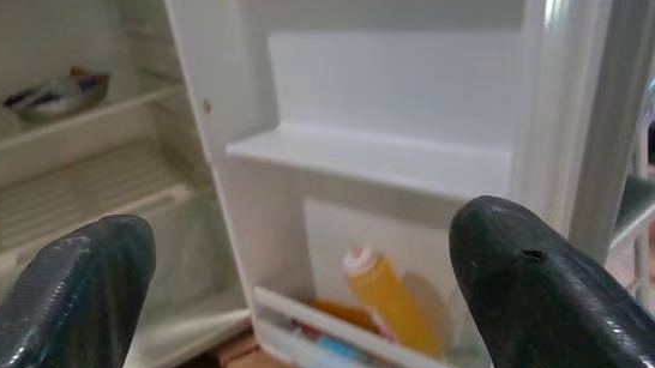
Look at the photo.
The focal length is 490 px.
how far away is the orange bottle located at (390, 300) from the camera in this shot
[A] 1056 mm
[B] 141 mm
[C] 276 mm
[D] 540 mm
D
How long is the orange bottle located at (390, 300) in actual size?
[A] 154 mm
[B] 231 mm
A
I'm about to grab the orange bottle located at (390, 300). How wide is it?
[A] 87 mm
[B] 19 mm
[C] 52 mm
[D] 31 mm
C
